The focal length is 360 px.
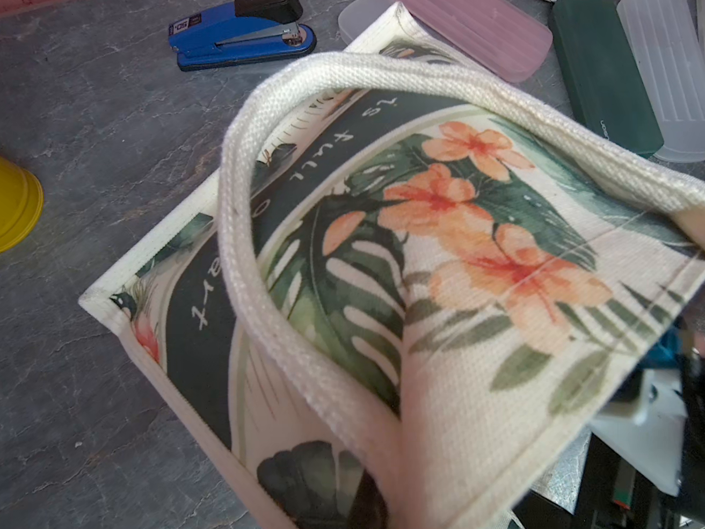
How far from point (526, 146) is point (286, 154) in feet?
0.337

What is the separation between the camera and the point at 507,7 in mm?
403

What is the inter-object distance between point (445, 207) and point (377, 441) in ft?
0.220

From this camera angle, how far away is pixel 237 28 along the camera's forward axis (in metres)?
0.407

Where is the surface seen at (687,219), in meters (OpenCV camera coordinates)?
(0.106, -0.013, 0.100)

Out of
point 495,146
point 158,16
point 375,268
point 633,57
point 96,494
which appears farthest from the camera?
point 158,16

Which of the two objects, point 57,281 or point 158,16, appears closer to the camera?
point 57,281

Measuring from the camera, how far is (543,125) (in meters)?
0.132

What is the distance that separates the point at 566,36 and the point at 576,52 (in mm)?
23

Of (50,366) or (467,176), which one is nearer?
(467,176)

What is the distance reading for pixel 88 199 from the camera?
41.4cm

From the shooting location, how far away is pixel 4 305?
1.283ft

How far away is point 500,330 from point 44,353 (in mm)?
429

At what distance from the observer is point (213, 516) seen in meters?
0.313

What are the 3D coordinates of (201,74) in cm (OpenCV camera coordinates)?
(-17.0, -20.5, 44.6)

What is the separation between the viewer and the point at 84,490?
0.333m

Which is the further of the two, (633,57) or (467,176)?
(633,57)

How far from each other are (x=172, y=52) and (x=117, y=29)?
78 mm

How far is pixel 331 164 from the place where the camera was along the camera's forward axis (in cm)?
15.2

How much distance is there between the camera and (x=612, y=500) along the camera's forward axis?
14.2cm

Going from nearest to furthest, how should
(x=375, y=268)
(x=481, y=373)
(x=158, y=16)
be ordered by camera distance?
1. (x=481, y=373)
2. (x=375, y=268)
3. (x=158, y=16)

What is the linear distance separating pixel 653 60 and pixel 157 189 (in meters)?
0.556

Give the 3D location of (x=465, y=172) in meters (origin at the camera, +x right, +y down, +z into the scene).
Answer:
(0.041, -0.030, 0.123)
